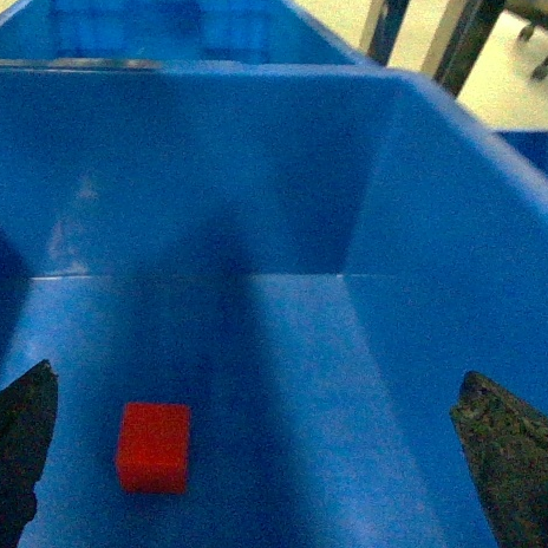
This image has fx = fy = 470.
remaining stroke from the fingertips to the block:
9.3 centimetres
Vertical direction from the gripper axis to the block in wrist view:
down
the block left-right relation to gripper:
left
